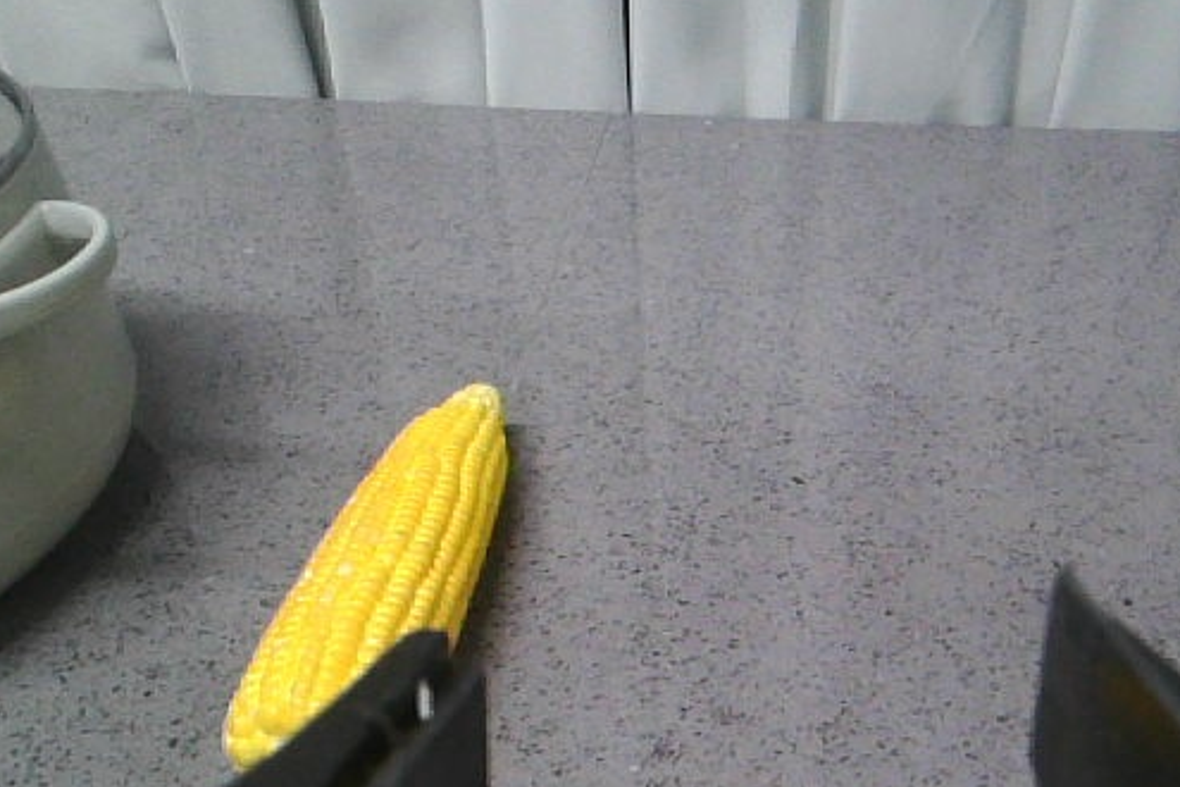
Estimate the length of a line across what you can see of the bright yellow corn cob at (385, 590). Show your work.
Actual size ≈ 4.9 cm
Endpoints: (318, 549), (456, 634)
Apparent size = √((456 − 318)² + (634 − 549)²) = 162 px
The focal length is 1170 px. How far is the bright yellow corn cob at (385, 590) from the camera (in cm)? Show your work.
Distance from the camera = focal length × actual size ÷ apparent size = 1170 × 4.9 ÷ 162 = 35.4 cm
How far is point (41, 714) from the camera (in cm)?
35.9
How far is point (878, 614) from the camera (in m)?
0.399
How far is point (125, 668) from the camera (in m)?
0.375
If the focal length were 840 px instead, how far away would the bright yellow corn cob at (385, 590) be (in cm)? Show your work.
Distance from the camera = focal length × actual size ÷ apparent size = 840 × 4.9 ÷ 162 = 25.4 cm
